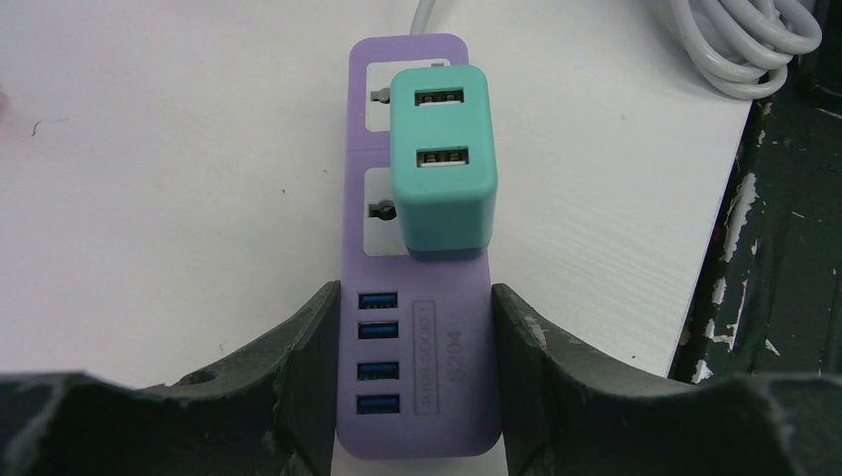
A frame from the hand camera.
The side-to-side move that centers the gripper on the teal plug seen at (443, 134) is 6 mm right.
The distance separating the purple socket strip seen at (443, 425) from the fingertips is 45 mm.
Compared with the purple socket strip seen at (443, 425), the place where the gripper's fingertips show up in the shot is higher.
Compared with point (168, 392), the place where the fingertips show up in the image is higher.
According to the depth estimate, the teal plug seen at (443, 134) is 103 mm from the camera.
